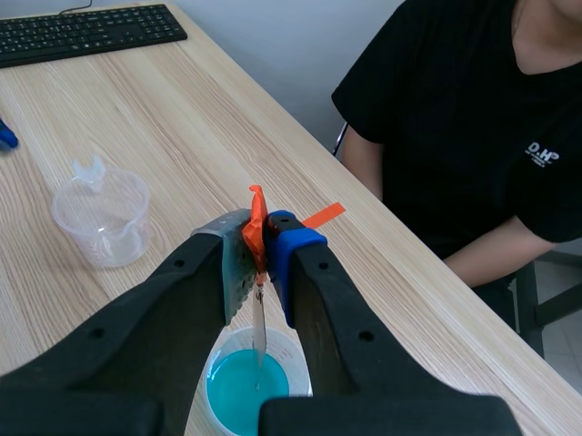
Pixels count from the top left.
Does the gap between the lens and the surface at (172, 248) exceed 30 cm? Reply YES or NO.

YES

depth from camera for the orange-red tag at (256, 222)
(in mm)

118 mm or so.

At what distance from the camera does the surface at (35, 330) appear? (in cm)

The camera is 36.6 cm from the surface at (35, 330).

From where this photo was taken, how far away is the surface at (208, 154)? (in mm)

Close to 557 mm.

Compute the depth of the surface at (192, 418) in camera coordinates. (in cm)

It's about 35.0 cm away.

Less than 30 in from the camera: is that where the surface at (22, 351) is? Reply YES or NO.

YES

